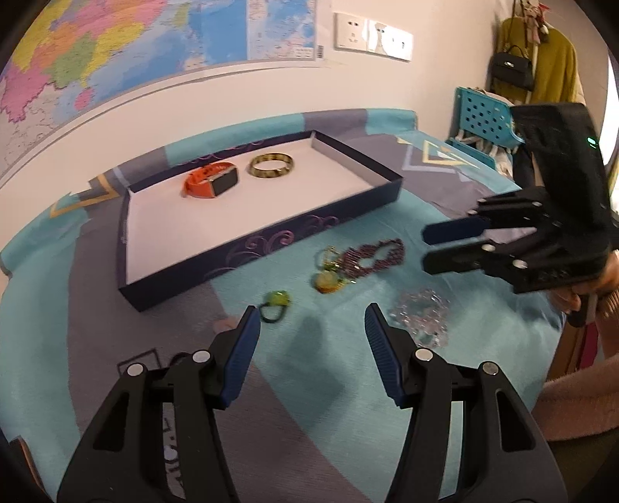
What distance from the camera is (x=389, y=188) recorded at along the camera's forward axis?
242mm

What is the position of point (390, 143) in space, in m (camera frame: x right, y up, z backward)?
(0.151, 0.202, -0.407)

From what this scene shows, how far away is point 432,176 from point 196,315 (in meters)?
0.358

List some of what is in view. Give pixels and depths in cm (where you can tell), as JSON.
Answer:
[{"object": "blue perforated chair", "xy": [483, 115], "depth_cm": 58.4}, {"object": "orange watch", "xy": [211, 179], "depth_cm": 24.4}, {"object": "gold bangle", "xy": [270, 166]}, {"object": "dark red bead necklace", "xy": [377, 255]}, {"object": "map", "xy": [115, 46]}, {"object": "clear crystal bracelet", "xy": [421, 313]}]

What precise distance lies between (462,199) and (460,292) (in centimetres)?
17.2

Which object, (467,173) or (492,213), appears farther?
(467,173)

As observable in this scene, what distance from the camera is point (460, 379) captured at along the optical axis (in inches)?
2.46

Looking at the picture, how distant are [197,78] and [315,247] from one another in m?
0.324

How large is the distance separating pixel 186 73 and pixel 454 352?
0.466 m

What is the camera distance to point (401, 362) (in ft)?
0.237

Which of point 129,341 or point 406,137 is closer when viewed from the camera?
point 129,341

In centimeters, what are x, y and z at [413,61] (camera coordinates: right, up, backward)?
(27.7, 50.7, -44.9)

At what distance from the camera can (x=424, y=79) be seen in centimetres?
51.0

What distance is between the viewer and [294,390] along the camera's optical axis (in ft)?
0.409

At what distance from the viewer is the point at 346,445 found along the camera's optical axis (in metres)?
0.099

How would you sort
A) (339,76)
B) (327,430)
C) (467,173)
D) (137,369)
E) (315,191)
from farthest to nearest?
(339,76) > (467,173) > (315,191) > (327,430) > (137,369)

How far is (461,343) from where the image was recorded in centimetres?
14.2

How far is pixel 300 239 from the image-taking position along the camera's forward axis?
21.3 centimetres
